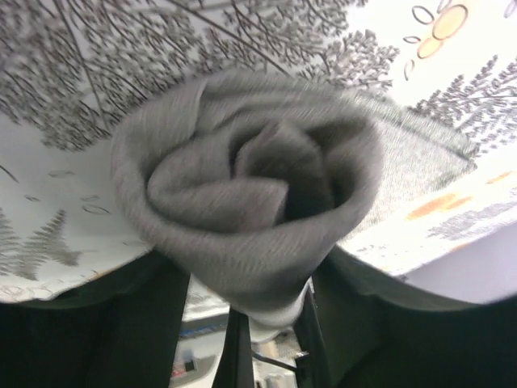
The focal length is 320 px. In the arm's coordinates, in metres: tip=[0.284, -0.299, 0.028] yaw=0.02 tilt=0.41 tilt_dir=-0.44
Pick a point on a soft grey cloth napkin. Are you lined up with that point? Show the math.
Soft grey cloth napkin: at (245, 171)
Spot straight below the gripper: (241, 216)
Error right in the picture ≈ -0.003 m
Error up in the picture ≈ 0.064 m
Picture right, in the arm's axes = (cos(yaw), sin(yaw)) = (cos(0.02), sin(0.02)) = (1.000, 0.020)
Picture up, in the arm's axes = (-sin(yaw), cos(yaw)) = (-0.020, 1.000)
Move = error right · picture right + error up · picture up = -0.003 · (1.000, 0.020) + 0.064 · (-0.020, 1.000) = (-0.004, 0.064) m
New position = tip + move = (0.284, -0.299) + (-0.004, 0.064) = (0.280, -0.235) m
Length of the move = √((-0.004)² + 0.064²) = 0.064 m
Lined up (within 0.02 m)? 0.064 ≥ 0.02, so no
